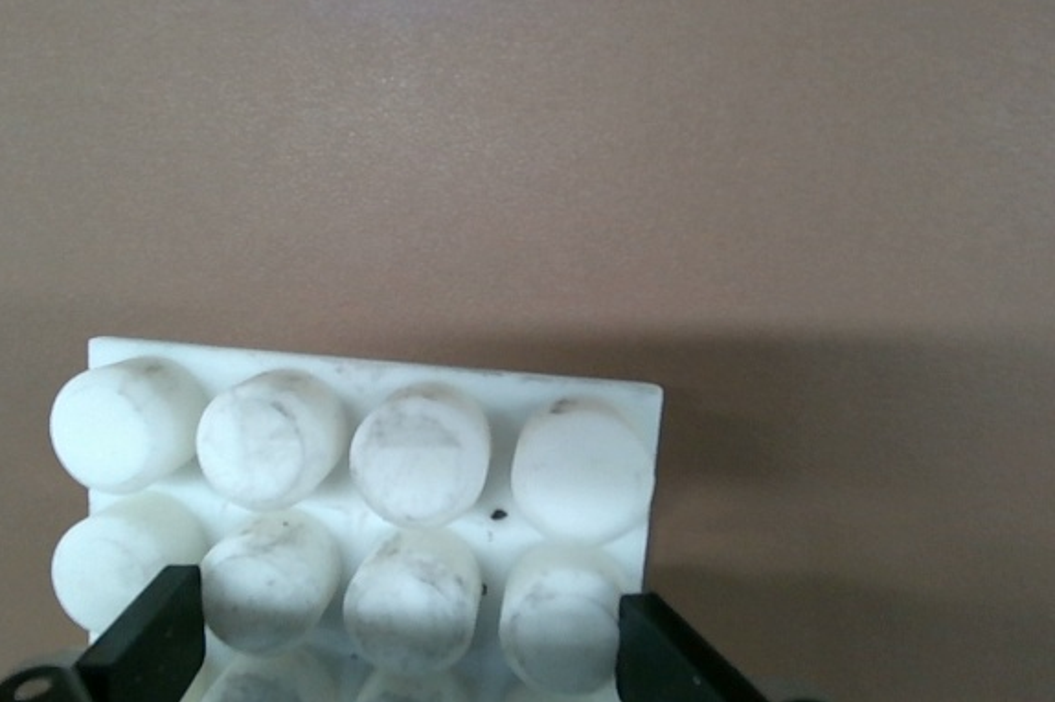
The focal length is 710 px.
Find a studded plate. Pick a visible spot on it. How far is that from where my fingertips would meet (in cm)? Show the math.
Where the fingertips would meet: at (424, 583), depth: about 16.4 cm
Studded plate: at (375, 487), depth: about 12.9 cm
Forward = object depth - fingertip depth = 12.9 - 16.4 = -3.5 cm
Right of the fingertips: about -0.7 cm
Down from the fingertips: about -3.0 cm
Total distance = sqrt(forward^2 + right^2 + down^2) = sqrt((-3.5)^2 + (-0.7)^2 + (-3.0)^2) = 4.7 cm
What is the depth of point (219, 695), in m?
0.136
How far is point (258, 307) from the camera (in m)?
0.165
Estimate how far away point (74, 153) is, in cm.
16.7
